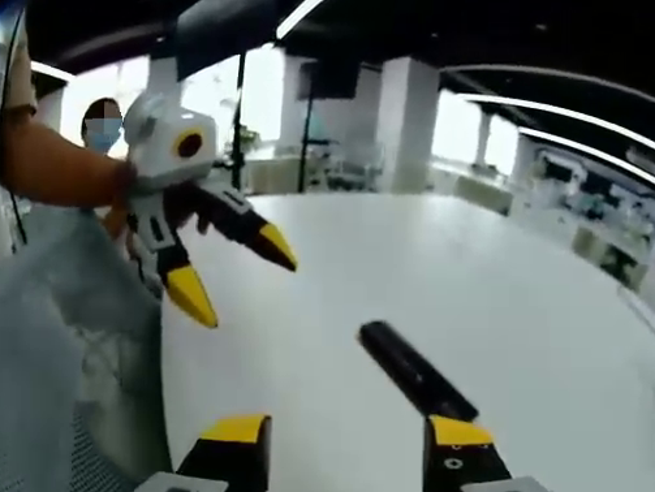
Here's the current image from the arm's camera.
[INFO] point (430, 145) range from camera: 3.5m.
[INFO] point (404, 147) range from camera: 3.3m.
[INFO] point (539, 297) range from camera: 0.4m.
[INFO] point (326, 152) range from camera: 2.1m.
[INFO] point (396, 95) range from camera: 3.2m.
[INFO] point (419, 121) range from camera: 3.3m.
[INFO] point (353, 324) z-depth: 0.3m.
